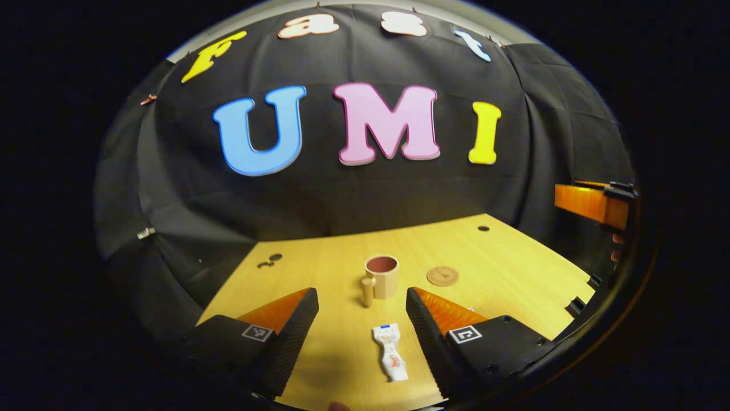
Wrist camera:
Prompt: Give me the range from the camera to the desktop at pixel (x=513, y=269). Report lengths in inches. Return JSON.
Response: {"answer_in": 15.1}

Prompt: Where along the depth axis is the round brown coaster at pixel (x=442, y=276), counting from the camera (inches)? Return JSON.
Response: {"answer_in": 17.5}

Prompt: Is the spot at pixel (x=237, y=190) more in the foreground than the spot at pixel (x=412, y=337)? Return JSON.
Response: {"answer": false}

